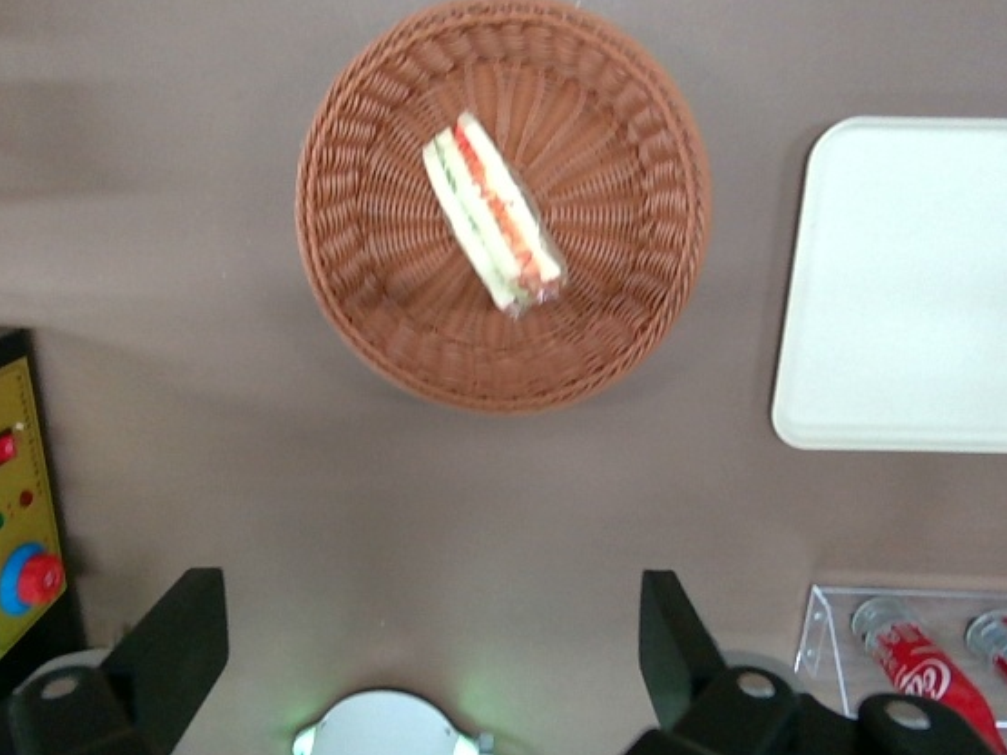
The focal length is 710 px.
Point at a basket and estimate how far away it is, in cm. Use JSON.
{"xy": [361, 273], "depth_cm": 54.6}
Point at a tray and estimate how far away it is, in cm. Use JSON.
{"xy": [922, 273], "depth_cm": 55.2}
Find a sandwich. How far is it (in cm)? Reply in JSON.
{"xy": [490, 211], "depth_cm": 45.6}
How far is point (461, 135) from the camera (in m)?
0.483
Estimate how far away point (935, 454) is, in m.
0.602
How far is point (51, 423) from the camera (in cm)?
61.9
